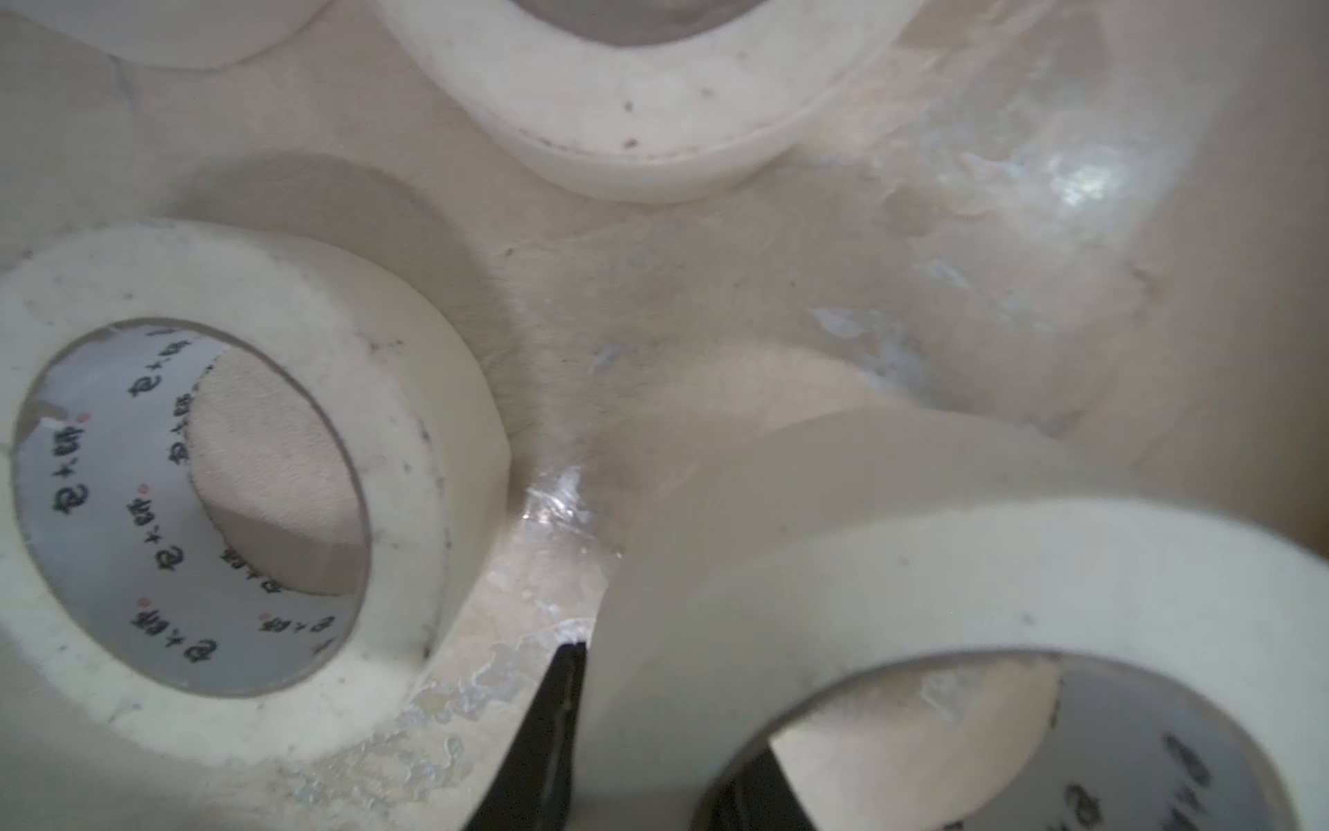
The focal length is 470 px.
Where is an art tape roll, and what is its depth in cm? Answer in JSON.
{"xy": [140, 613], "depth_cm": 11.5}
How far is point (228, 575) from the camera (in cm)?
13.4
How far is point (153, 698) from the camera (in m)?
0.11
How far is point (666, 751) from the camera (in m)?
0.06
